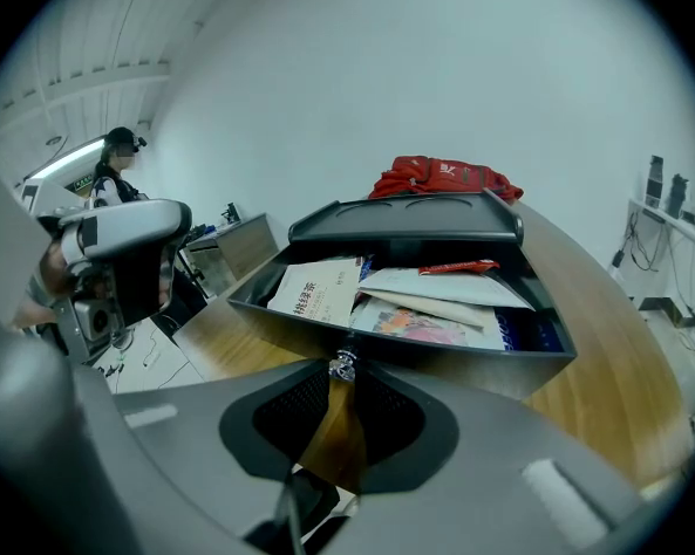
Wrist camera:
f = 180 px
What depth does the camera see point x=206, y=249 at in inches? Round it. Leave out the unit.
46

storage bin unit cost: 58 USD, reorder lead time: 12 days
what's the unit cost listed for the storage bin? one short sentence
The storage bin's unit cost is 58 USD.

Under 30 inches from the camera, point x=234, y=242?
no

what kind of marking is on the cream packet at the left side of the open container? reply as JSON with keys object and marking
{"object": "cream packet", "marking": "printed Chinese characters"}

Camera distance of point x=231, y=267 in inches? Round it. Leave out the unit.
45

In this picture, how far from the camera is the box at x=408, y=221 in inches? Round it. Leave out the unit.
7

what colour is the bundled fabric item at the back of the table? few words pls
Red

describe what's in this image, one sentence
A fisheye view over a wooden table with an open dark box full of packets, a red fabric item behind it, grey robot or gripper parts in the foreground, and a person in a dark cap standing at the left.

